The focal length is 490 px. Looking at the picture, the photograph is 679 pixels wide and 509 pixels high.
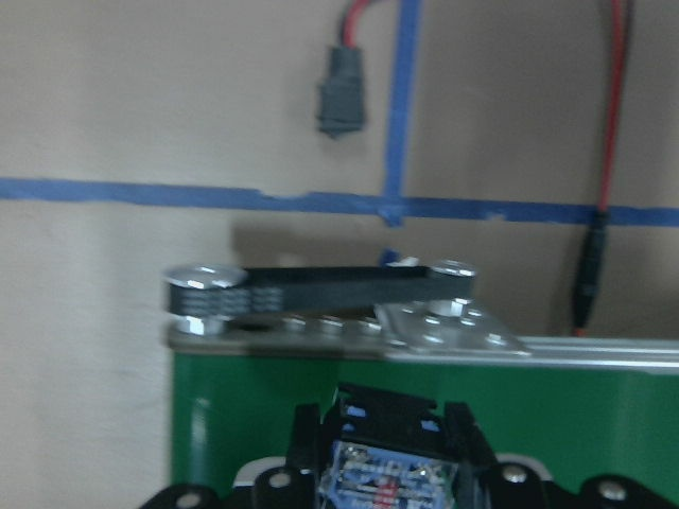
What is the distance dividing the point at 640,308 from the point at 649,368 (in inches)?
3.37

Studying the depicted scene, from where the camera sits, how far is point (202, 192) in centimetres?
22.9

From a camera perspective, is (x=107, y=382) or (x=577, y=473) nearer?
(x=577, y=473)

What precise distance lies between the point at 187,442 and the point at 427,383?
90mm

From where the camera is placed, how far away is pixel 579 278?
0.820 ft

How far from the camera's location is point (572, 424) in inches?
7.49

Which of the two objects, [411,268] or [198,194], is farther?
[198,194]

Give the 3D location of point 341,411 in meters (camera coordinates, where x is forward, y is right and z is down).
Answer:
(0.144, 0.000, 0.046)

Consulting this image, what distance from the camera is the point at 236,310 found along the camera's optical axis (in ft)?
0.564

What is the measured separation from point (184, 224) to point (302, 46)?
98 millimetres

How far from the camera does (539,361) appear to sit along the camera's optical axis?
184mm

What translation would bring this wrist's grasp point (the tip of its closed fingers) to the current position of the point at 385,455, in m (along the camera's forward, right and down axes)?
(-0.028, -0.001, -0.004)

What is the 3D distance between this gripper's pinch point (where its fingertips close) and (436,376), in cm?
3.3

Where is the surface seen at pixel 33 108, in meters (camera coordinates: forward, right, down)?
(0.216, -0.136, -0.065)

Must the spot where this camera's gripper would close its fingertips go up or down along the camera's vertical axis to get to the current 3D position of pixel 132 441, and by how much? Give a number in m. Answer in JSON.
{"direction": "down", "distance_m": 0.039}

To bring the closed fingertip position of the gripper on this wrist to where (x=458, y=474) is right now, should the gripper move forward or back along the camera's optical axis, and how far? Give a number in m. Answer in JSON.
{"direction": "back", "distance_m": 0.027}

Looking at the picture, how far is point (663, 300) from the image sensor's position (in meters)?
0.261

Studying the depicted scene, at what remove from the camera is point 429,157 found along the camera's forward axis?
0.767 ft

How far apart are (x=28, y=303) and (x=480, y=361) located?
20.9 cm

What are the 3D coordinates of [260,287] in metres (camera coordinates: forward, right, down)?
(0.175, -0.029, 0.011)

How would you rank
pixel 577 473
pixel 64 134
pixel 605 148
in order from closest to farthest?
1. pixel 577 473
2. pixel 64 134
3. pixel 605 148

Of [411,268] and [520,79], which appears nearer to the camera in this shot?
[411,268]

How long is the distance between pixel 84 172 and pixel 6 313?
0.080 m

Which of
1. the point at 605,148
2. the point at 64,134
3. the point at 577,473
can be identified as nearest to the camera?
the point at 577,473

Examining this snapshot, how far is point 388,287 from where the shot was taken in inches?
7.61

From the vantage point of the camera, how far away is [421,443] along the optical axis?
0.443 feet

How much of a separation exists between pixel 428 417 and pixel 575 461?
87mm
